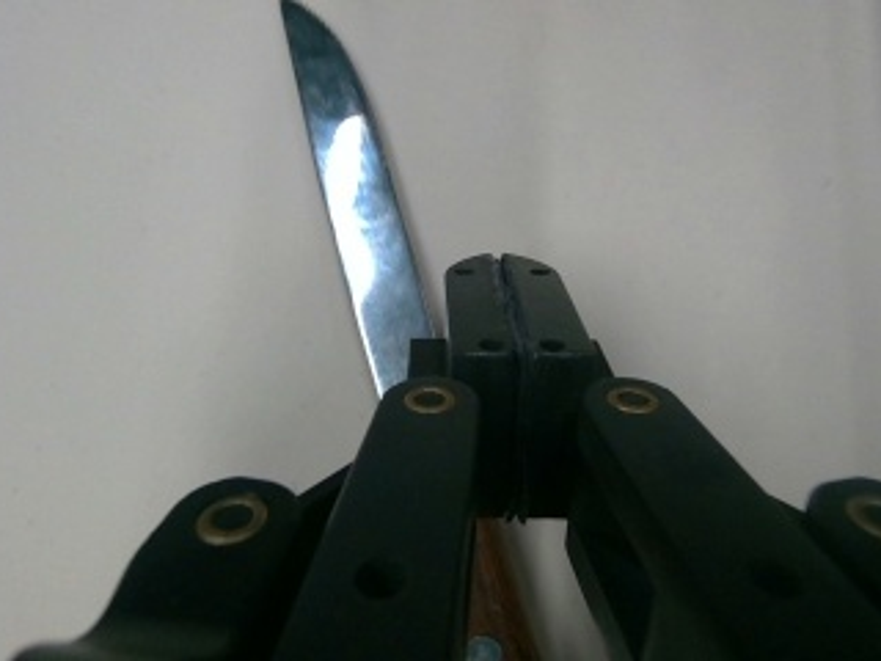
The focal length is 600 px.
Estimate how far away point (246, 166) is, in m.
0.133
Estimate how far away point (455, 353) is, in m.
0.082
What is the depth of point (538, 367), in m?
0.079
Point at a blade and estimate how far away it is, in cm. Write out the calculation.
Pixel: (356, 207)
Edge pixels: (326, 199), (392, 181)
Size in pixels = √((392 − 326)² + (199 − 181)²) = 68 px
Actual size ≈ 1.4 cm
Depth = focal length × actual size / size in pixels = 600 × 1.4 / 68 = 12.4 cm
